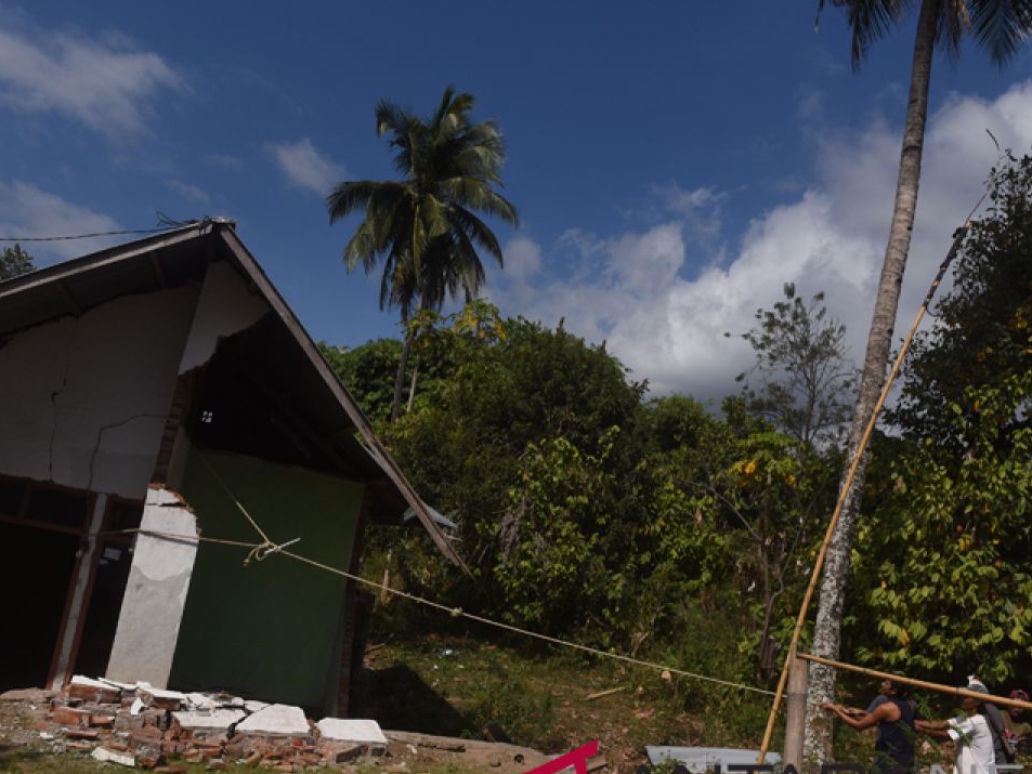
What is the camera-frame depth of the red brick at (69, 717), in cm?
696.5
